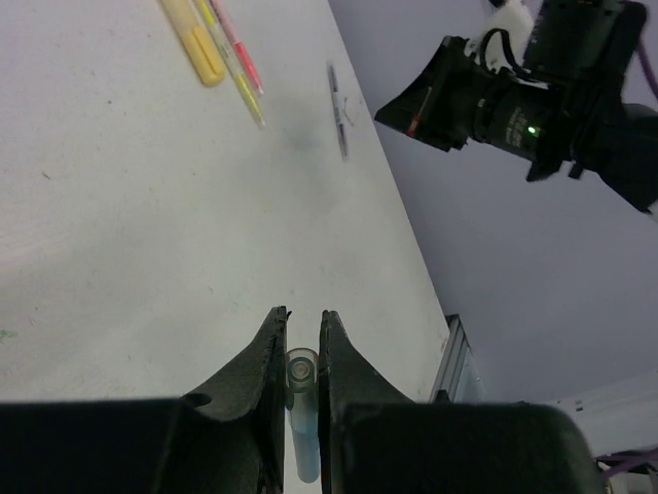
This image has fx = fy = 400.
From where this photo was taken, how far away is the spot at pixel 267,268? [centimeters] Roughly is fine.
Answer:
37 cm
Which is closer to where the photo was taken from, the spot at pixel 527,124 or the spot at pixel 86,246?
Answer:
the spot at pixel 86,246
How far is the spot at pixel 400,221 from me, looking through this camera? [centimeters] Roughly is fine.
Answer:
67 cm
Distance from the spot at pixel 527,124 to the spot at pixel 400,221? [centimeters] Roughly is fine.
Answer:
35 cm
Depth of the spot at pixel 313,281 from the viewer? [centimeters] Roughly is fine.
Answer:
42 cm
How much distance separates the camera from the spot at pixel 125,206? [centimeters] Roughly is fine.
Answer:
26 cm
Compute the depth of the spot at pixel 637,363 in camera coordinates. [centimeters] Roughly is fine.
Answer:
68 cm
